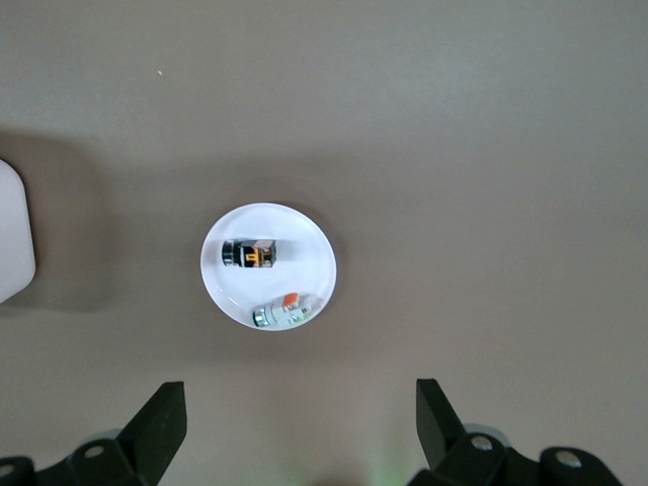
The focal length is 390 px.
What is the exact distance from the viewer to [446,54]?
1.483 ft

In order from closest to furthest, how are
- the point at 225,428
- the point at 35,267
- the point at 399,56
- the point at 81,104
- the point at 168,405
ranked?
1. the point at 168,405
2. the point at 399,56
3. the point at 81,104
4. the point at 35,267
5. the point at 225,428

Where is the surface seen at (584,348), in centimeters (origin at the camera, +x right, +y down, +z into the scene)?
(37.0, 14.9, 55.5)

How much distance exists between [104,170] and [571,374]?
71.8 cm

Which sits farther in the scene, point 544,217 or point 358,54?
point 544,217

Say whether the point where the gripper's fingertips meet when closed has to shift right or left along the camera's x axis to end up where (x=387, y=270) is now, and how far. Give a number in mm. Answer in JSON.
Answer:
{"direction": "right", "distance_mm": 95}

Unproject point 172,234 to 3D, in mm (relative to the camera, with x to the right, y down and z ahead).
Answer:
(-213, -14, 543)

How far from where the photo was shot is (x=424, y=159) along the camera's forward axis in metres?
0.49

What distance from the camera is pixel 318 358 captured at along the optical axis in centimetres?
58.8

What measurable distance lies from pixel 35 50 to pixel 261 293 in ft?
1.36

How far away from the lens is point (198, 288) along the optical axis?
56.5cm

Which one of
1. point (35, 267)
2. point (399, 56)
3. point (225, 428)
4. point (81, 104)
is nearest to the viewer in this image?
point (399, 56)

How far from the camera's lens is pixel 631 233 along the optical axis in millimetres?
501

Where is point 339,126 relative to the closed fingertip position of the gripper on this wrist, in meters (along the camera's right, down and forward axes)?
(0.027, -0.206, 0.321)

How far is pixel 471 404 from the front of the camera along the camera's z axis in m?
0.59

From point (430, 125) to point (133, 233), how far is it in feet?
1.39

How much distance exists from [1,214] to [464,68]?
0.59 m

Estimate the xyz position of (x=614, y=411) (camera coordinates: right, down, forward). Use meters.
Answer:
(0.432, 0.251, 0.583)

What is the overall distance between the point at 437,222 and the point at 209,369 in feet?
1.33

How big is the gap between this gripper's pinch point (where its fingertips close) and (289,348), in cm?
43.5

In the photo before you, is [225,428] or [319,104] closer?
[319,104]

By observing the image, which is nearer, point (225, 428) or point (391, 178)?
point (391, 178)

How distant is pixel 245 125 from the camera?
49.2 cm

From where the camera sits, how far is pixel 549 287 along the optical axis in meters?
0.53

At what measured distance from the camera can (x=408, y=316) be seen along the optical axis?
0.56 meters

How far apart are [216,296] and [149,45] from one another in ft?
1.08

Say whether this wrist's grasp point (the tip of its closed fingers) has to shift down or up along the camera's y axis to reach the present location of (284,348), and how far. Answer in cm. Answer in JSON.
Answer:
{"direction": "down", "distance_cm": 9.6}
